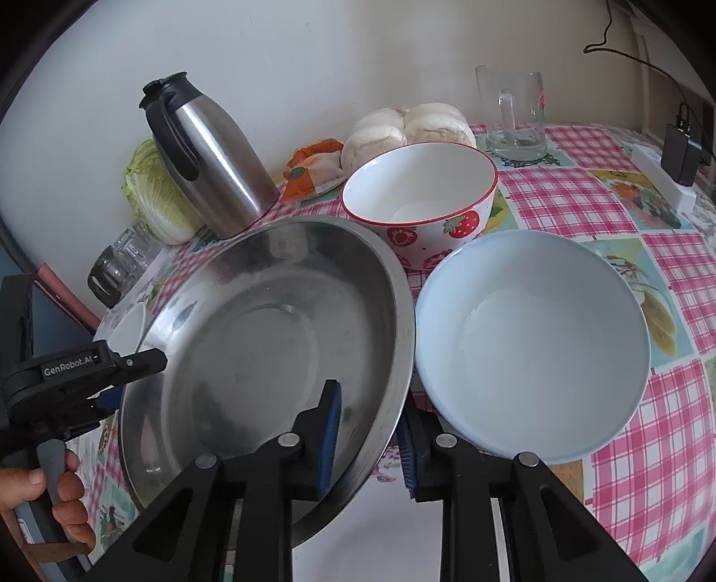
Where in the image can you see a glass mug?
(515, 116)

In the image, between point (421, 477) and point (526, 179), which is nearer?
point (421, 477)

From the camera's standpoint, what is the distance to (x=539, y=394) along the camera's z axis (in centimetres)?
10.9

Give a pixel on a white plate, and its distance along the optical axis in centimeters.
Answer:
(380, 537), 10.7 centimeters

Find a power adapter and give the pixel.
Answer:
(682,152)

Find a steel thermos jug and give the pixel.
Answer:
[210,157]

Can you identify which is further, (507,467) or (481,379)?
(481,379)

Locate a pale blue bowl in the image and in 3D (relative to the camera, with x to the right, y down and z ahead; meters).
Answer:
[532,344], at (0.088, 0.015, 0.122)

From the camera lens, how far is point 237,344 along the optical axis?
0.186m

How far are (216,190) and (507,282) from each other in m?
0.362

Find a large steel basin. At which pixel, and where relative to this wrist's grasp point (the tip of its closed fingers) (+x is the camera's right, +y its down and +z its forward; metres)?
(268, 340), offset (-0.065, -0.019, 0.049)

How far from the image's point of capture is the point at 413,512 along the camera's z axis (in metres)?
0.109

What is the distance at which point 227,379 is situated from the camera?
0.561 feet

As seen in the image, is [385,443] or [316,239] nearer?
[385,443]

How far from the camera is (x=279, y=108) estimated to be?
0.368 m

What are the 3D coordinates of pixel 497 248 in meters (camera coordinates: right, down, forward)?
(0.072, -0.036, 0.131)

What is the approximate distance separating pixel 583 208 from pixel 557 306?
0.484ft

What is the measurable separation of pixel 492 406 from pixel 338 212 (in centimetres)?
24.4

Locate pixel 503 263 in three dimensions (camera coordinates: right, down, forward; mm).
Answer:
(76, -28, 133)

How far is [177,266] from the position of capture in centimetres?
39.3

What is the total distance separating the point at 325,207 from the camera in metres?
0.301

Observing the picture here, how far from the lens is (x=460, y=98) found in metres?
0.339

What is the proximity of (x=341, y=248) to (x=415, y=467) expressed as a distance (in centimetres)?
13.5
